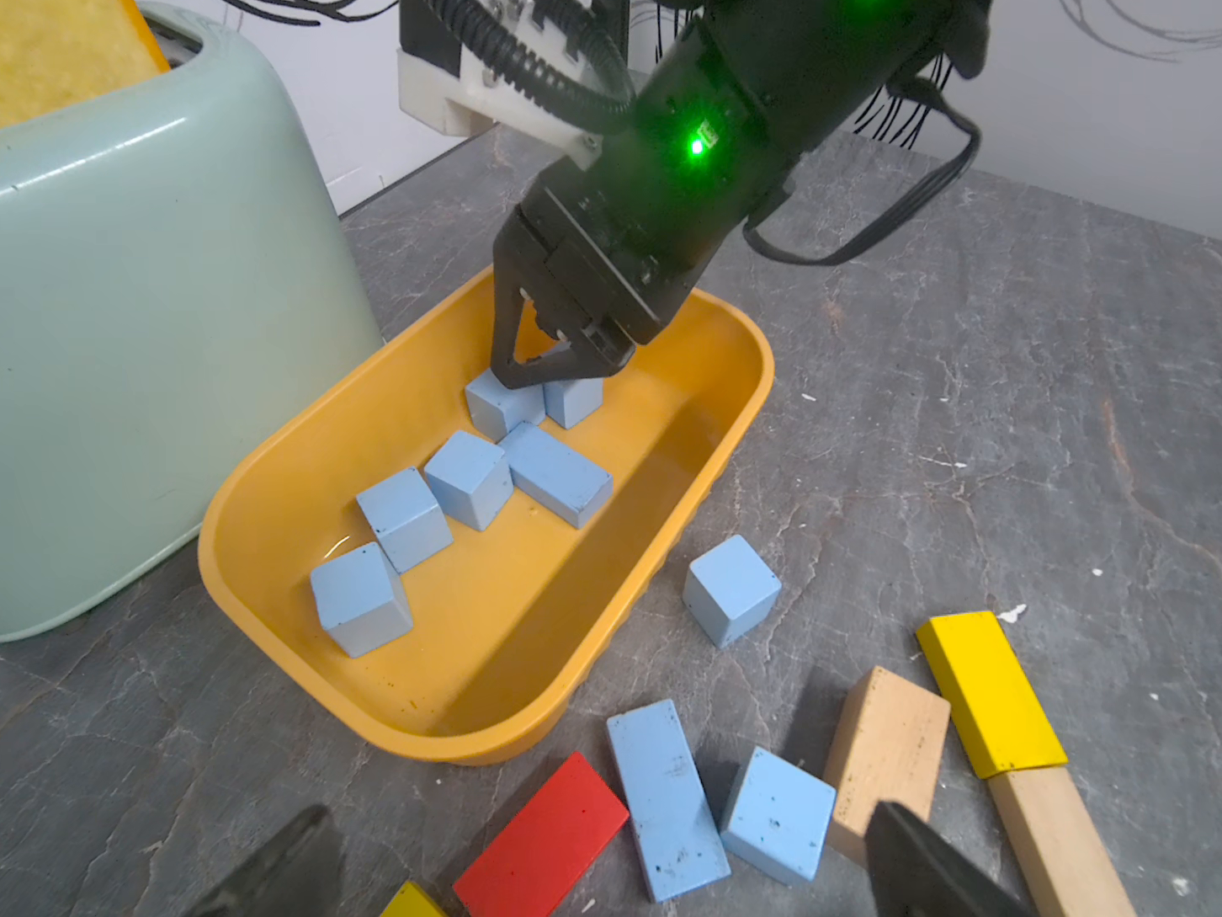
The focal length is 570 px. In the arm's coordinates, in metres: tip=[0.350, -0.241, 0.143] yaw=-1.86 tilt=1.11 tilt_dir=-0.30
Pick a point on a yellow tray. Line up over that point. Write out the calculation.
Yellow tray: pixel (497, 652)
Where the gripper would land: (600, 885)
Offset right in the picture ≈ -0.045 m
Offset up in the picture ≈ 0.082 m
Picture right, in the arm's axes = (cos(yaw), sin(yaw)) = (cos(-1.86), sin(-1.86)) = (-0.285, -0.958)
Picture up, in the arm's axes = (-sin(yaw), cos(yaw)) = (0.958, -0.285)
Move = offset right · picture right + offset up · picture up = -0.045 · (-0.285, -0.958) + 0.082 · (0.958, -0.285) = (0.091, 0.020) m
Goal = tip + move = (0.350, -0.241) + (0.091, 0.020) = (0.441, -0.221) m
Length of the move = √(0.091² + 0.020²) = 0.093 m
Lined up already (within 0.02 m)? 0.093 ≥ 0.02, so no
